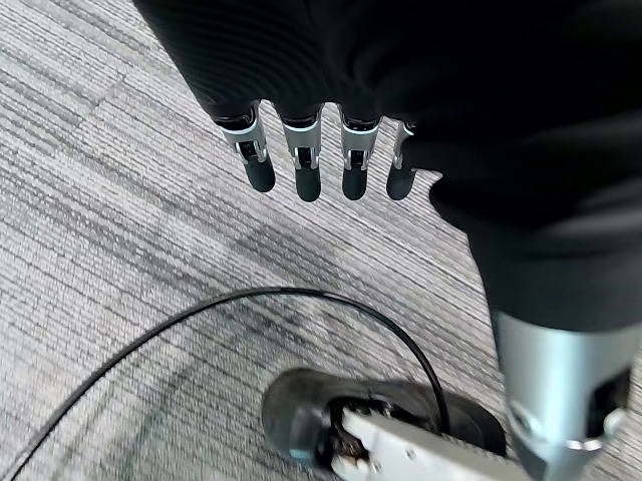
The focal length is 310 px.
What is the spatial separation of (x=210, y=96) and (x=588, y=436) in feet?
0.421

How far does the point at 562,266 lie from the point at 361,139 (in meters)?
0.112

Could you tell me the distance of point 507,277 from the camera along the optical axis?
6.3 centimetres

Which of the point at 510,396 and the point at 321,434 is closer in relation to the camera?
the point at 510,396

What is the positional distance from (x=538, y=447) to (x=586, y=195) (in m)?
0.065

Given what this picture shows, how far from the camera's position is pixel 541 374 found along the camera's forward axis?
0.069m

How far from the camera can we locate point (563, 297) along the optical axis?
0.058 meters

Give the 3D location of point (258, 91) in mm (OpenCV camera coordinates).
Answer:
(-18, -44, 84)

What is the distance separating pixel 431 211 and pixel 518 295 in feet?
0.870

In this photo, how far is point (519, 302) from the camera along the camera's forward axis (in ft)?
0.211

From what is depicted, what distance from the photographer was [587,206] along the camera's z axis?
0.049m

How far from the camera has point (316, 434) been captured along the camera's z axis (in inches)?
7.29

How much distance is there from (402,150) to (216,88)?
0.053m

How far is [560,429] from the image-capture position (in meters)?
0.072

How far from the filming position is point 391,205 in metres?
0.309

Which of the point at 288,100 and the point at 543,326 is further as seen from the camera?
the point at 288,100

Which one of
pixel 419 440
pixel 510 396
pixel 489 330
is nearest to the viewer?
pixel 510 396

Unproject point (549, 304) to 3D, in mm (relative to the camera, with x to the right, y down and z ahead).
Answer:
(42, 9, 60)

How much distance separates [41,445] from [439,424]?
0.956 feet

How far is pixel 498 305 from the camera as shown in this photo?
7.0 centimetres

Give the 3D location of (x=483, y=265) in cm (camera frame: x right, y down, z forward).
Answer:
(3.3, 0.1, 6.8)

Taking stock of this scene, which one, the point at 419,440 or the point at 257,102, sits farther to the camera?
the point at 419,440

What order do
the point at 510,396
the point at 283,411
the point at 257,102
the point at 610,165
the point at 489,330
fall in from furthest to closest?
1. the point at 489,330
2. the point at 283,411
3. the point at 257,102
4. the point at 510,396
5. the point at 610,165
